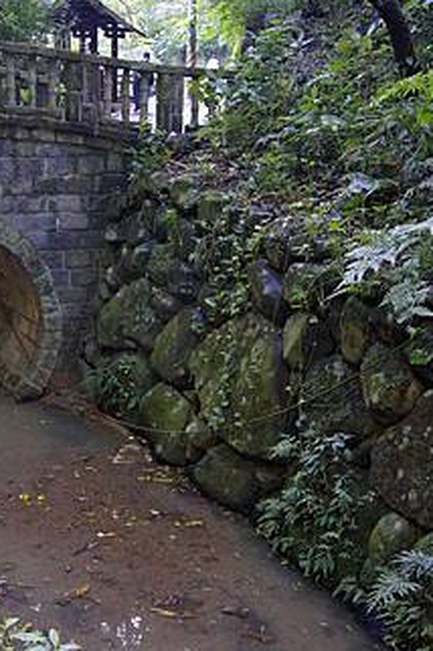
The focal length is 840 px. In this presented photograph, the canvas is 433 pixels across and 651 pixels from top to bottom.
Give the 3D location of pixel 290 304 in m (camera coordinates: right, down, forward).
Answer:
(0.57, -0.16, 6.56)

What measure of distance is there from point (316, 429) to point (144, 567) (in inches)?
63.5

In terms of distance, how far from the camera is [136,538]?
21.1 ft

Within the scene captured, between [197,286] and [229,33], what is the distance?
6014 millimetres

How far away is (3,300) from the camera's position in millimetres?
11235

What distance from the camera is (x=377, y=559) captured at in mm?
5437

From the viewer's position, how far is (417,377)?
17.9 feet

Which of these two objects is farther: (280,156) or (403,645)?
(280,156)

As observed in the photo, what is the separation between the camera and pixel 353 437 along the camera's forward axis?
5.90 meters

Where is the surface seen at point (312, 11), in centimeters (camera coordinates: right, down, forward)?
(119, -393, 1095)

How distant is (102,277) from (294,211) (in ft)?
10.9

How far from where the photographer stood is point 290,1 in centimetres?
1082

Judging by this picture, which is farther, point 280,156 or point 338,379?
point 280,156

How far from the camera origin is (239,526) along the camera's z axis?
664cm

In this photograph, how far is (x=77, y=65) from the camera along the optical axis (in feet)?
30.7

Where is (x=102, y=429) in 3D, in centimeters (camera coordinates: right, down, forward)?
(-120, 109, 870)

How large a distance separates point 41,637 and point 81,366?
6996 mm

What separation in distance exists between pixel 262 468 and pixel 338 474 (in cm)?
98

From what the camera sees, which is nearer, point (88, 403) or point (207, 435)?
point (207, 435)

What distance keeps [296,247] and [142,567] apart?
268cm

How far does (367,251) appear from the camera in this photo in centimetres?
536

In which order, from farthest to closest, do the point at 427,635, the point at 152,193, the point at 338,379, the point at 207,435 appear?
the point at 152,193 > the point at 207,435 > the point at 338,379 > the point at 427,635

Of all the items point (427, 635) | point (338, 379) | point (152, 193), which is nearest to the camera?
point (427, 635)
